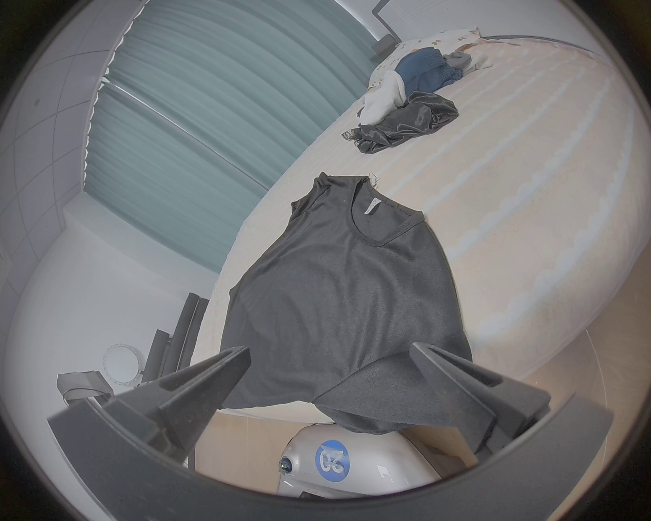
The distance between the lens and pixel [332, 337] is 0.205 m.
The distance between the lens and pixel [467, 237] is 0.144 m.
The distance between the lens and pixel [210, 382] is 0.054 m.
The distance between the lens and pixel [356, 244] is 0.259 m.
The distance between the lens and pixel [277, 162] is 1.502 m.
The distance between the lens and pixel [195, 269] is 2.226 m.
